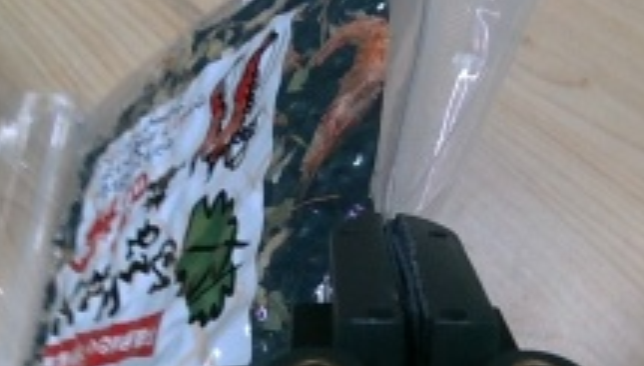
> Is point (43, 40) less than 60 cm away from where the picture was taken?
yes
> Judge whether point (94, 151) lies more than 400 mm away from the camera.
no
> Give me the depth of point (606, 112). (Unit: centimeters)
Close to 28.3 cm.
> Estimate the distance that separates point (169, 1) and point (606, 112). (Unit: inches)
roughly 8.4 in
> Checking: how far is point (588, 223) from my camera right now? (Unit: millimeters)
258 mm from the camera.
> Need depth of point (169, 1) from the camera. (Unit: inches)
13.1 in, roughly.
